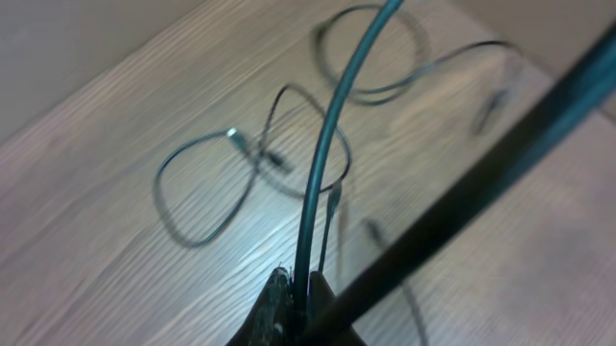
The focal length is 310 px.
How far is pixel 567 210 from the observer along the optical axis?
41.9cm

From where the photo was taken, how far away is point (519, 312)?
15.14 inches

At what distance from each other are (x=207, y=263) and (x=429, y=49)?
1.521ft

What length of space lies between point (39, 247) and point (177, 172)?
0.679 feet

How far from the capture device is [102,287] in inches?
15.89

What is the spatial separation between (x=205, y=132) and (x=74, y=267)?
251mm

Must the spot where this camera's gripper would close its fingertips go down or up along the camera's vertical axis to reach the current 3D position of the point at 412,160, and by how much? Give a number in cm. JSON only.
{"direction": "up", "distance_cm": 5.1}

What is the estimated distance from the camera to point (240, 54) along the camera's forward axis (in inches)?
19.70

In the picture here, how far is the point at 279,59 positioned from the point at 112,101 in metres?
0.269

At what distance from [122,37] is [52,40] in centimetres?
9.2

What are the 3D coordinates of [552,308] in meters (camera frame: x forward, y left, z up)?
(0.385, -0.309, -0.171)

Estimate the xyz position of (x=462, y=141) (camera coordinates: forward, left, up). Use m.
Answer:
(0.450, -0.227, 0.043)

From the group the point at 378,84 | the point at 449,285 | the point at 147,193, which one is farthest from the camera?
the point at 378,84

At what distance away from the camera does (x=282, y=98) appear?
0.476 metres

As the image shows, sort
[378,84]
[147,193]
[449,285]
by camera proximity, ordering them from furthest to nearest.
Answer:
1. [378,84]
2. [147,193]
3. [449,285]

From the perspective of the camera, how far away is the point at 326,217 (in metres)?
0.421

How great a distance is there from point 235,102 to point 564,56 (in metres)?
0.484

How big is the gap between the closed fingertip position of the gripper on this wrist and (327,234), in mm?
327

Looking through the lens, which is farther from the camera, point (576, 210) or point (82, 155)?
point (82, 155)

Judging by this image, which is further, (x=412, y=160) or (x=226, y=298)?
(x=412, y=160)

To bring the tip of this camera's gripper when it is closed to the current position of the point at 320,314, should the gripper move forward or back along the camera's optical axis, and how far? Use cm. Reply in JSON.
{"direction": "back", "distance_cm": 2.9}

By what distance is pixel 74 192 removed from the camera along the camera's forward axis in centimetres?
44.1

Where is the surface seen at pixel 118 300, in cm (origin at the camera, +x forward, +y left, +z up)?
(39.9, 24.0, -16.6)

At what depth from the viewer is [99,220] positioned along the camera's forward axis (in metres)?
0.429

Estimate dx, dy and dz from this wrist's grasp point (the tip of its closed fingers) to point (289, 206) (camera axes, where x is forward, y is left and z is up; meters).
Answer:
(0.335, 0.022, -0.013)

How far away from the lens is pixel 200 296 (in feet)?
1.307
